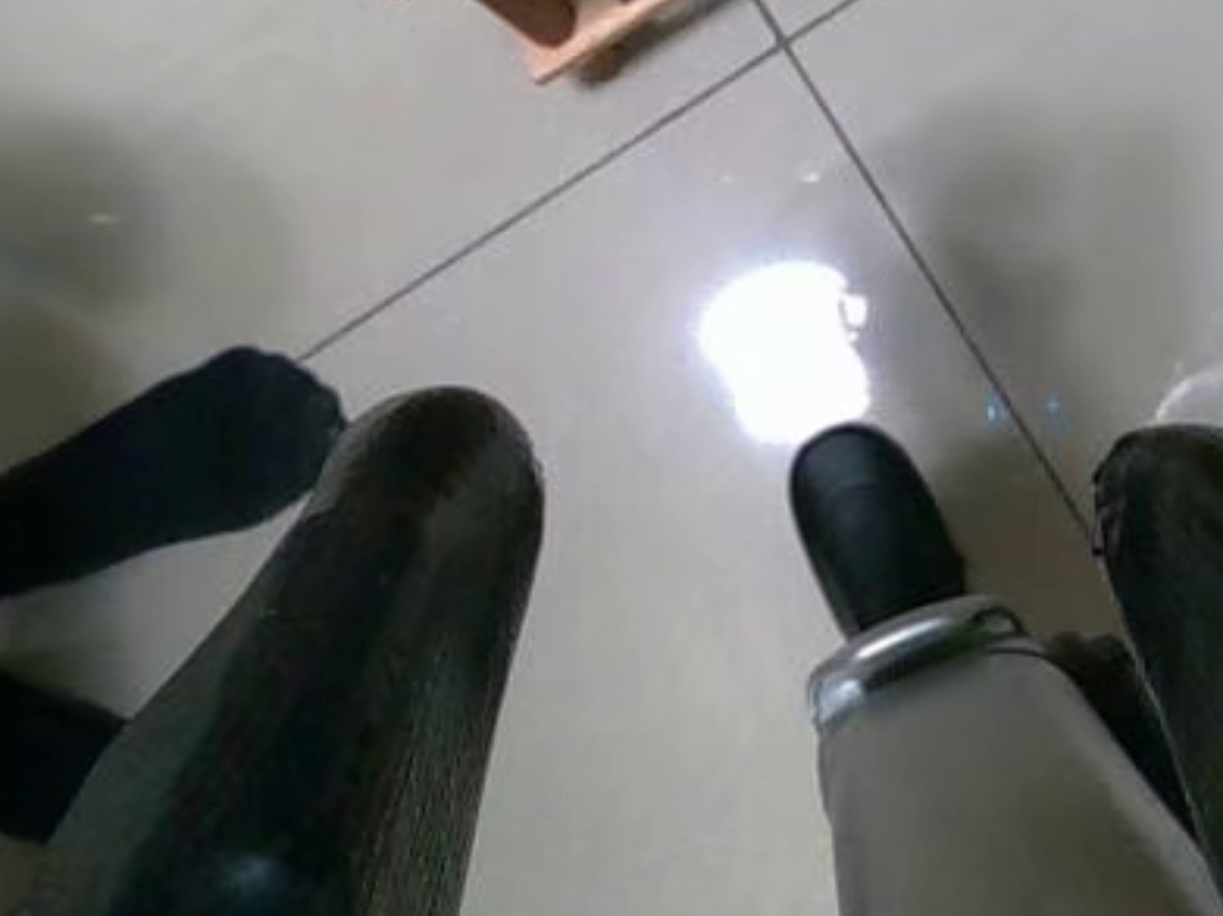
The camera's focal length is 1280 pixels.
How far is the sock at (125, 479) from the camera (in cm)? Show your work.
Physical size: about 7.3 cm
Edge pixels: (99, 423), (155, 545)
Size in the image = sqrt((155 - 99)^2 + (545 - 423)^2) = 134 px
Distance = focal length * physical size / size in the image = 1280 * 7.3 / 134 = 69.7 cm
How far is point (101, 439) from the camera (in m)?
0.693
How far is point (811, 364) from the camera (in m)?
0.666
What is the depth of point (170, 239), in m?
0.705
